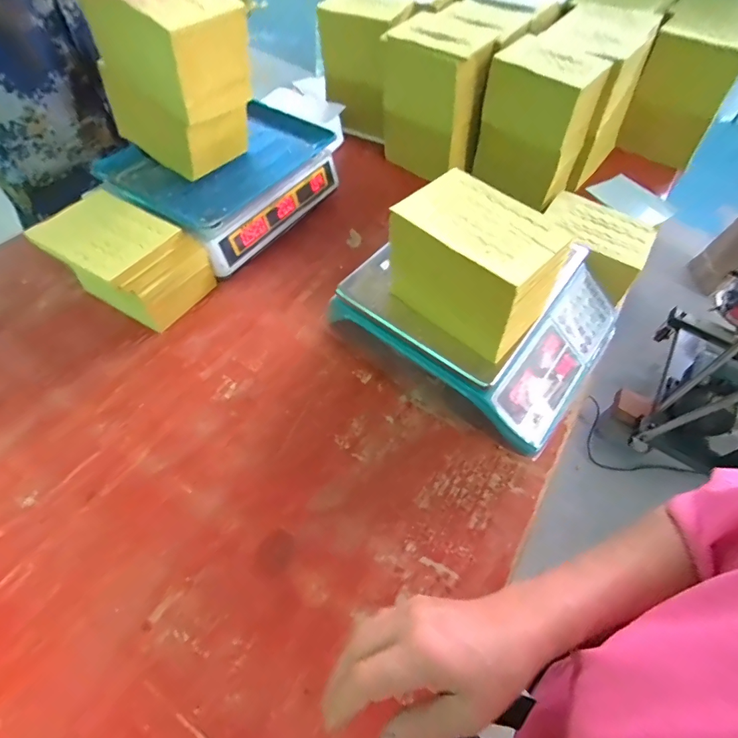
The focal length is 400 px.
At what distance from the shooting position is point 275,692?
0.367 m

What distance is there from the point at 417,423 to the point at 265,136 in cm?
55.3

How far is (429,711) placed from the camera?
0.255 meters

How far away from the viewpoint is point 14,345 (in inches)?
21.61

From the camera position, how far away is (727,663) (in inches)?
7.92

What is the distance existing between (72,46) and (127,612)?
86.4 cm

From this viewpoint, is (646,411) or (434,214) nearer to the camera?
(434,214)

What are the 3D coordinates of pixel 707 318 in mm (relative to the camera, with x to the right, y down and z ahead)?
(1347, -202, 1596)

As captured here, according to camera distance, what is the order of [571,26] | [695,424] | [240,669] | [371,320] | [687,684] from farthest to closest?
[695,424] → [571,26] → [371,320] → [240,669] → [687,684]

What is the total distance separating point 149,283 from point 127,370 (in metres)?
0.121

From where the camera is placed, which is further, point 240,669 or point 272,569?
point 272,569

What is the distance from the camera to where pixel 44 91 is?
67.6 cm

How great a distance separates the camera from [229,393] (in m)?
0.529

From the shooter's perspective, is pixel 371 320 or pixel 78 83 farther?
pixel 78 83

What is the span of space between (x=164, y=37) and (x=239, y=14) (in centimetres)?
10.4

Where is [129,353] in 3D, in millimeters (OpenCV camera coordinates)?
(-330, -21, 551)

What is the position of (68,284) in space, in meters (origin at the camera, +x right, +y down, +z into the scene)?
(-0.458, -0.129, 0.611)

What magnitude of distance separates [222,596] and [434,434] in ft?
0.977

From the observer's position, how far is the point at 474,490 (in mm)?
481

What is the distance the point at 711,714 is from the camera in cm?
18.8

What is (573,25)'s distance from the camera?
2.443 ft

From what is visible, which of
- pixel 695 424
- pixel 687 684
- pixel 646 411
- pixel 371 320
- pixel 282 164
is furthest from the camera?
pixel 646 411

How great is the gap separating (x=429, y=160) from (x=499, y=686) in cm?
83.4
